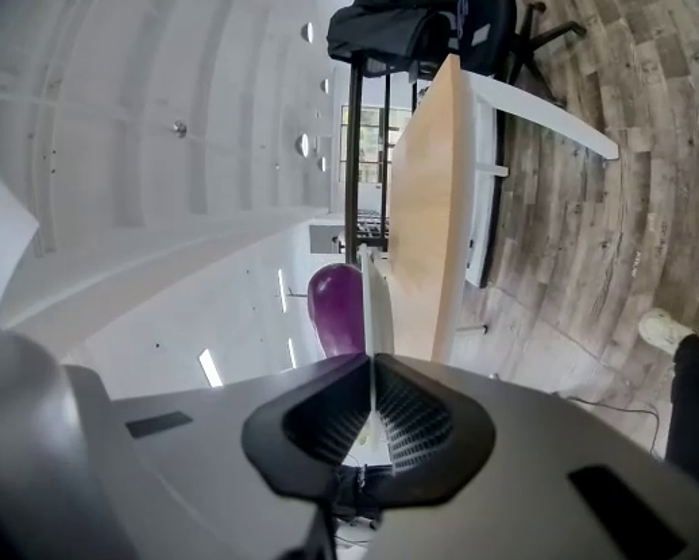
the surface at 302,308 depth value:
7.36 metres
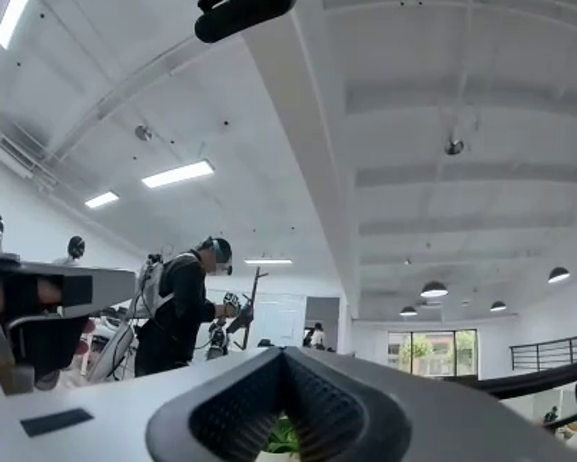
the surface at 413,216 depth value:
3.94 metres
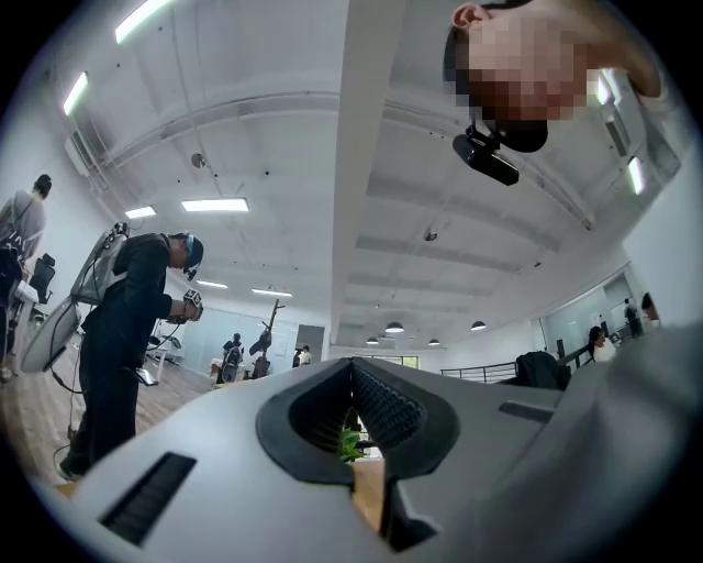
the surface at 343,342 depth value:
7.16 metres
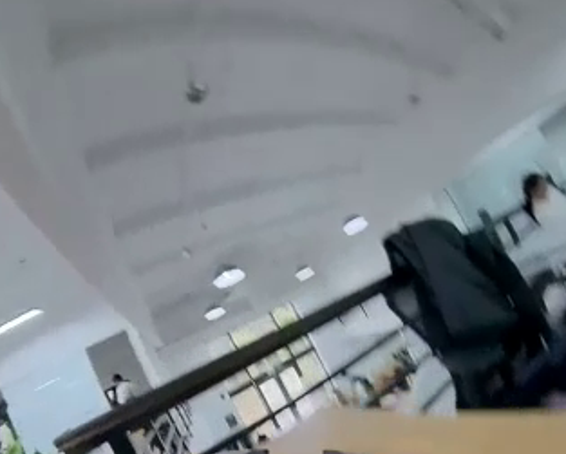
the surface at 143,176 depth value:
3.61 metres
